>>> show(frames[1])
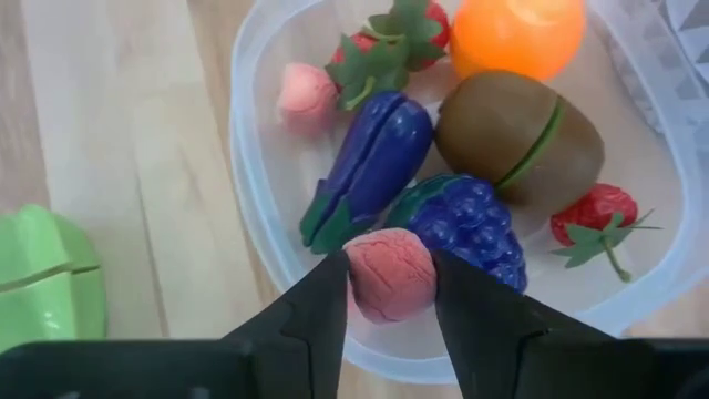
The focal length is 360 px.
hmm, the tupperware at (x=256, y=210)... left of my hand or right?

left

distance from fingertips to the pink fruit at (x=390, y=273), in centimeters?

1.3

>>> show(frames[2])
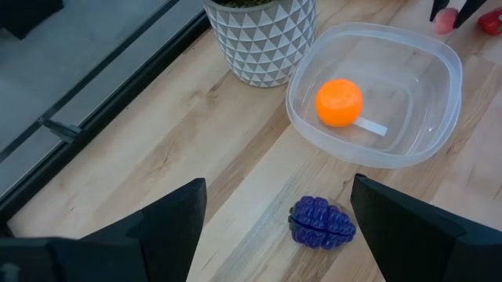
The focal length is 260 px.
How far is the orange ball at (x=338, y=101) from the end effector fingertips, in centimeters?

19.7

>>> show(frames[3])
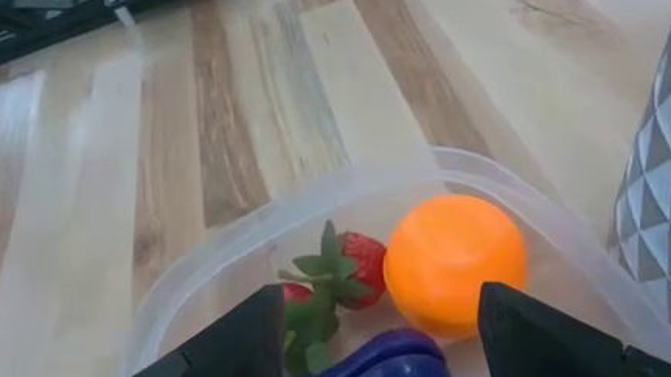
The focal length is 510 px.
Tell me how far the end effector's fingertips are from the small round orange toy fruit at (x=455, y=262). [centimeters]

6.6

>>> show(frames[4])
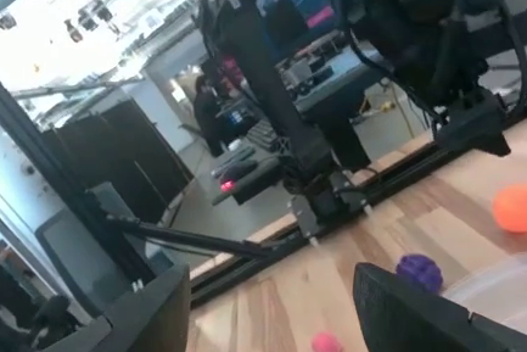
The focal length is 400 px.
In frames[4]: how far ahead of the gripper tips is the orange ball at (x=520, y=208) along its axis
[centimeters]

30.4

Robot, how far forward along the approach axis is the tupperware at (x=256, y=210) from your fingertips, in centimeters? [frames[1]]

6.8

